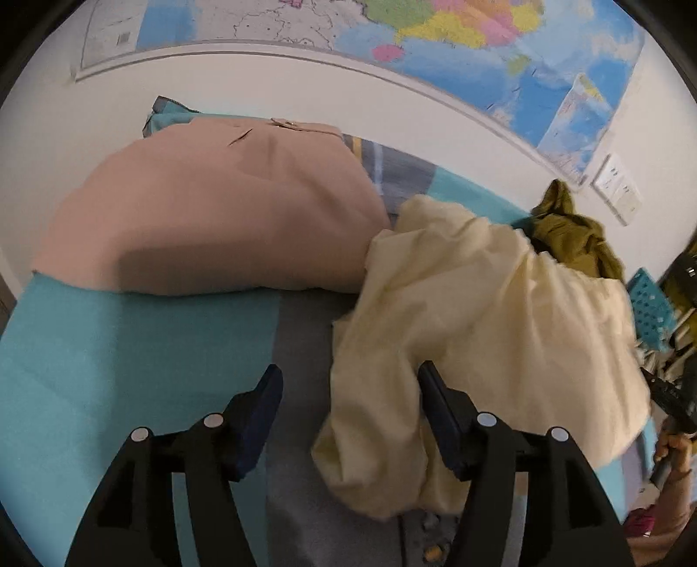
From this vantage point, how far off is pixel (328, 337)? Report lengths in cm. Format: JSON

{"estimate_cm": 16.6}

From this vantage point, how far off is pixel (507, 115)? Report lengths in cm. Format: JSON

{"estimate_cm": 29.0}

From this vantage point, how far off is pixel (366, 149)? Report lengths in cm. Format: JSON

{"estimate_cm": 33.5}

From this vantage point, how far off is pixel (264, 306)? Report lengths in cm. Format: JSON

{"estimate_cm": 16.6}

From this vantage point, how far off is pixel (223, 333)? Report lengths in cm. Format: JSON

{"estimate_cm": 14.4}

From this vantage point, how far off is pixel (469, 459)? Report lengths in cm. Format: JSON

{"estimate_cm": 6.0}

Estimate depth: pixel (183, 264). Report lengths in cm. Format: JSON

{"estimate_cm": 13.8}

